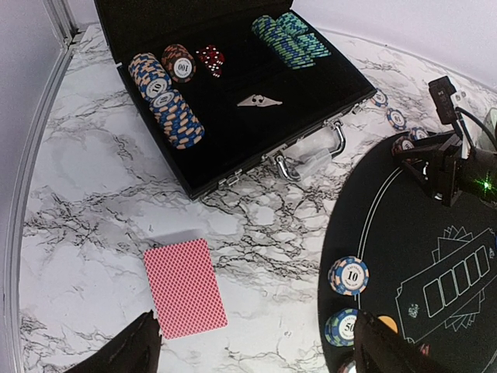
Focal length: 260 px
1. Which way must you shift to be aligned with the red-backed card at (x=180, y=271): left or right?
Left
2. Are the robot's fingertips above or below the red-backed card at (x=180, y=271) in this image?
Below
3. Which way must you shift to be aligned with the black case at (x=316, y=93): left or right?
Right
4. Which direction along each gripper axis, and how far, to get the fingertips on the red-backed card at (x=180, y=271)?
Left: 70mm, down: 79mm, forward: 119mm
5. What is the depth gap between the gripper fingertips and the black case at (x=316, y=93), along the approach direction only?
Approx. 283mm
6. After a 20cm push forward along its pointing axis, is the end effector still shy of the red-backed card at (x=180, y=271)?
No
